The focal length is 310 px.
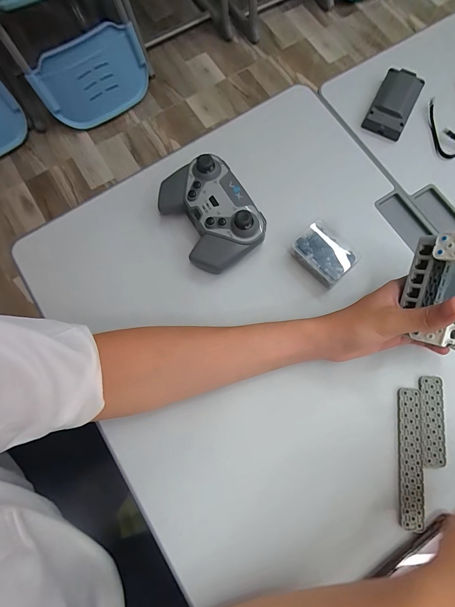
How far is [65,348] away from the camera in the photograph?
285mm

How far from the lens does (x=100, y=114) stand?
1270 mm

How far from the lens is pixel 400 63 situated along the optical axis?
45.3 cm

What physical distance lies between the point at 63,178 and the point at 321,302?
1.234 m

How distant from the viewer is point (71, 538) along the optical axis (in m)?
0.317

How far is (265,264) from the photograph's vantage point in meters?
0.400

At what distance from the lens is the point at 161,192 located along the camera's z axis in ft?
1.342

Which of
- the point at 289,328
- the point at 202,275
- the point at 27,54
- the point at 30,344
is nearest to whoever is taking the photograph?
the point at 30,344

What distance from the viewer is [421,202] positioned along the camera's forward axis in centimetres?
40.8

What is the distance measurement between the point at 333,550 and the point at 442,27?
71.8 cm

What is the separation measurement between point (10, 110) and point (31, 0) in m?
0.369

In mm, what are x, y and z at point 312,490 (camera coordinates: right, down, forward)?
(99, 214, 320)

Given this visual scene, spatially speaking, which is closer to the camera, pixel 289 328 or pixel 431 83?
pixel 289 328

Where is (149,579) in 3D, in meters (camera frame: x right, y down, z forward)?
(-0.112, 0.409, 0.431)

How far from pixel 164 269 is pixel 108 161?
115.3cm

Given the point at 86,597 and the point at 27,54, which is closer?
the point at 86,597

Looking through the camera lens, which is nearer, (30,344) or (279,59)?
(30,344)

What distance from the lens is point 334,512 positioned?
0.307 metres

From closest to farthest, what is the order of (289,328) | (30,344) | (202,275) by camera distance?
1. (30,344)
2. (289,328)
3. (202,275)

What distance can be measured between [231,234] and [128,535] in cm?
57.1

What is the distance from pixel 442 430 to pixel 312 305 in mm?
207

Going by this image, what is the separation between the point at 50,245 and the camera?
457 millimetres

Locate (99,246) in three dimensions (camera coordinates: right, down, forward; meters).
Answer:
(-0.178, -0.075, 0.471)
